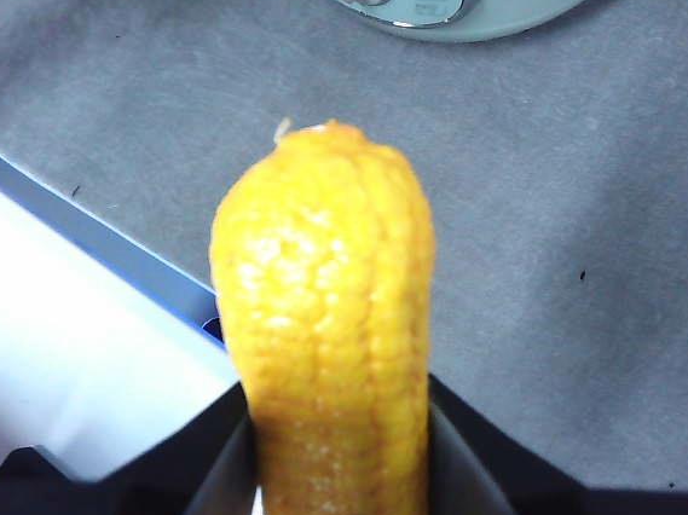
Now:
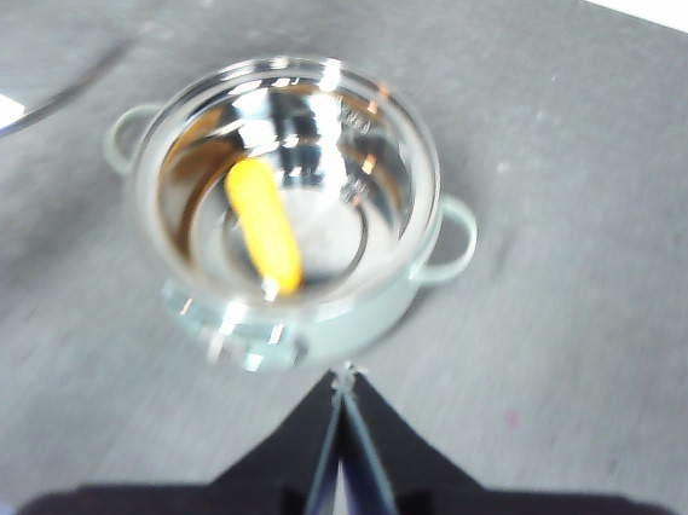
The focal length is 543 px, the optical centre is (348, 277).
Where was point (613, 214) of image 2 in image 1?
out of view
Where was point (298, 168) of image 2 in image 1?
out of view
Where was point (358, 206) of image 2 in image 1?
out of view
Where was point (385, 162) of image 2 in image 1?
out of view
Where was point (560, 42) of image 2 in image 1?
out of view
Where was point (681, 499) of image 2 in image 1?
out of view
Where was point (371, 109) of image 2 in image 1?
out of view
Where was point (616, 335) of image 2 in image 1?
out of view
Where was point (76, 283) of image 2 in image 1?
out of view
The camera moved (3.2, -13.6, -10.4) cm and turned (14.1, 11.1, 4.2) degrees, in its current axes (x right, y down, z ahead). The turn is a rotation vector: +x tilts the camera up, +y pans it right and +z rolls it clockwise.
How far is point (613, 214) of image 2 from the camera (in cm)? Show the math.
Match in image 1: out of view, so can't triangulate
Estimated depth ≈ 55.6 cm
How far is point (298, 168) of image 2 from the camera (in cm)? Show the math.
Match in image 1: out of view, so can't triangulate
Estimated depth ≈ 51.7 cm
